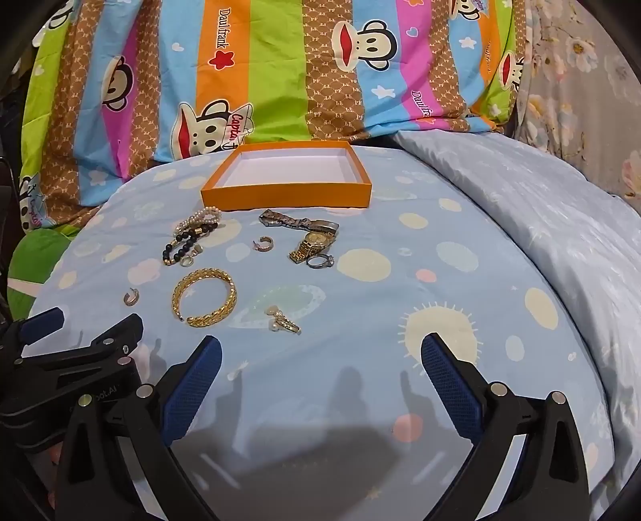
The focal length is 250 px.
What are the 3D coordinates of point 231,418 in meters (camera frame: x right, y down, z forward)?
(-0.055, 0.090, 0.124)

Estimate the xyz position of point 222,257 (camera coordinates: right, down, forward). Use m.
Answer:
(-0.096, -0.011, 0.226)

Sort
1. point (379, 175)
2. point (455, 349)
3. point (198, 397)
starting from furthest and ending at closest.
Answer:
point (379, 175)
point (455, 349)
point (198, 397)

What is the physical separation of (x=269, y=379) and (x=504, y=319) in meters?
0.20

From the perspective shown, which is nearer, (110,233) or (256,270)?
(256,270)

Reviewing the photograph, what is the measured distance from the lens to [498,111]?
64.2 cm

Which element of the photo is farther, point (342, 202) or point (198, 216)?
point (342, 202)

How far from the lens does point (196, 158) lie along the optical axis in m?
0.46

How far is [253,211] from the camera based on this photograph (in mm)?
284

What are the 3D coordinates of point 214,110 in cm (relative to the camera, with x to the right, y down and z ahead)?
(-26.0, -38.3, 46.5)

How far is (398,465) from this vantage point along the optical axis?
0.10 m

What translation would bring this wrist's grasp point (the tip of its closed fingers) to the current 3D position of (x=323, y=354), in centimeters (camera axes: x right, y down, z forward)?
(0.0, 2.0, 2.9)

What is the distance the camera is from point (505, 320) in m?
0.17

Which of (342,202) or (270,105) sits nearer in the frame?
(342,202)

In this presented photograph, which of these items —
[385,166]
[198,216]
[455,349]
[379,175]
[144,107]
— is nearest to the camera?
[455,349]

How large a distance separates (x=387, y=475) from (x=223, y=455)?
0.10m

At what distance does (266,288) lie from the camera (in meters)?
0.20

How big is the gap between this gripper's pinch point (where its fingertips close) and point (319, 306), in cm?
5.8

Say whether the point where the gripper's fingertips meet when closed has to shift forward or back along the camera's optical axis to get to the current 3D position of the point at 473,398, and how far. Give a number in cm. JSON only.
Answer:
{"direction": "back", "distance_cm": 6.7}

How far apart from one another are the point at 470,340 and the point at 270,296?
0.16m

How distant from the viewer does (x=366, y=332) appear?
0.17 metres

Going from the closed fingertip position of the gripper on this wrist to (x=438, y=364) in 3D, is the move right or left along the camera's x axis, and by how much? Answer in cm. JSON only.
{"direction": "right", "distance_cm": 4.9}

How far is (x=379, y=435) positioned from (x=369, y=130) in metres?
0.59

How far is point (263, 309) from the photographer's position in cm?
18.3

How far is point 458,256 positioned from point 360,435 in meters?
0.20

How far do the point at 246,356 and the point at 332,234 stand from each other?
0.14 m

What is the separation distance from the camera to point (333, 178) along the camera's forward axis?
358 millimetres
